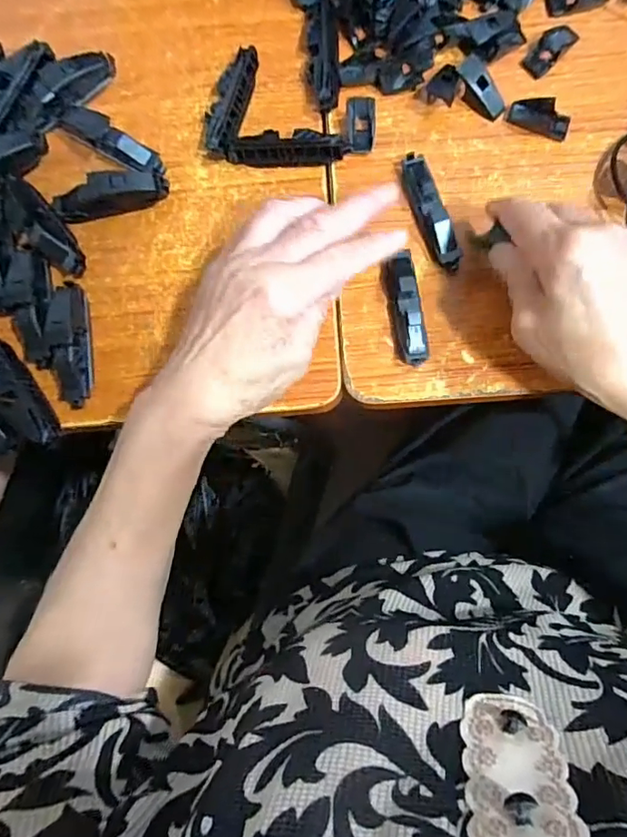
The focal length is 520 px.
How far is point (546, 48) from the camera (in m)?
0.355
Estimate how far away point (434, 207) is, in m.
0.335
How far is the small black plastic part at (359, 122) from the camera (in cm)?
35.2
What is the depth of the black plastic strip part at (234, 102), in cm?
35.3
